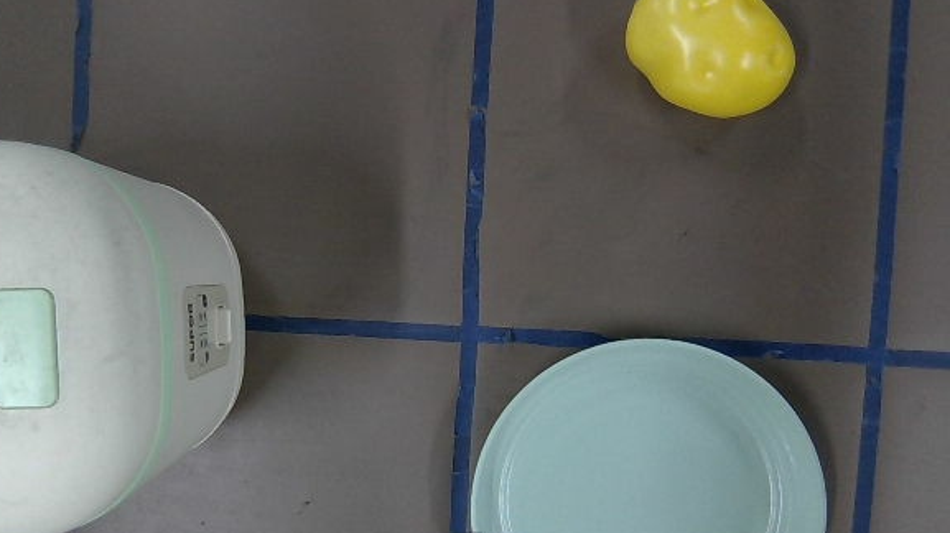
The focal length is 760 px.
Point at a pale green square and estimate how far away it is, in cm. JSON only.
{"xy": [22, 347], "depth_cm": 28.6}
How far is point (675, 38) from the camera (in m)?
0.401
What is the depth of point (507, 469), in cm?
44.9
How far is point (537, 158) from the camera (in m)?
0.454
